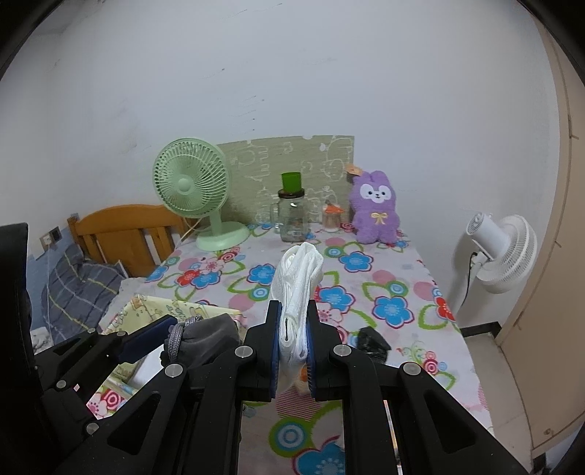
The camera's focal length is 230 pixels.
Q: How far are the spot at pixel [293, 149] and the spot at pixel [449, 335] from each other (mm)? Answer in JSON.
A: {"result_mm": 627}
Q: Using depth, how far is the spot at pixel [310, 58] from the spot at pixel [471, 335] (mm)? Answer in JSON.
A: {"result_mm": 1580}
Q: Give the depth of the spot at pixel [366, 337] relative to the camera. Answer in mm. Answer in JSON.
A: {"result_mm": 286}
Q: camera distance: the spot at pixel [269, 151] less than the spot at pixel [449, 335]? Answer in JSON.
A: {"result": false}
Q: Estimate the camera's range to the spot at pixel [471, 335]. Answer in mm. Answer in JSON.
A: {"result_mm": 967}
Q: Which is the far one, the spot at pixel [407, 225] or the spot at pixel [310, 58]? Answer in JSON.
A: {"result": "spot at pixel [407, 225]"}
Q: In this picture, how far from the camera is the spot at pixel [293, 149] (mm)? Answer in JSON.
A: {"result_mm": 636}
